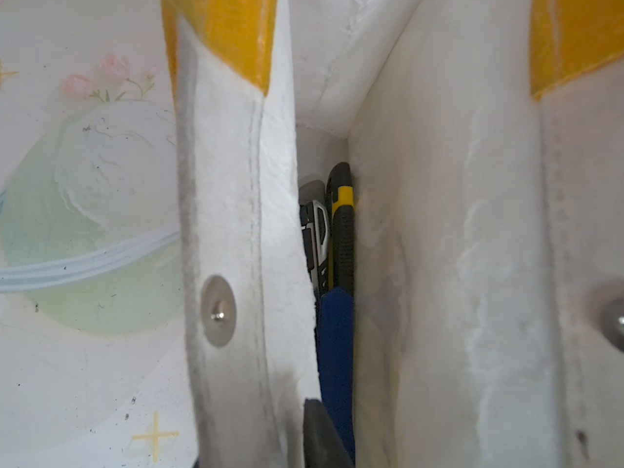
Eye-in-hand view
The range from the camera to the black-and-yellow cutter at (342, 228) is 25.5 cm.
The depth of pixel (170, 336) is 24.6 cm.
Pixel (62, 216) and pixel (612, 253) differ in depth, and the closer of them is pixel (612, 253).
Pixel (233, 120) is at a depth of 8.0 cm.
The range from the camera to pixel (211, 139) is 7.3 cm.
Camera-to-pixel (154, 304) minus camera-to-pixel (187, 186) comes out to 18.2 cm.
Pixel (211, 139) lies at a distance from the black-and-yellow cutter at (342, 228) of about 18.8 cm.
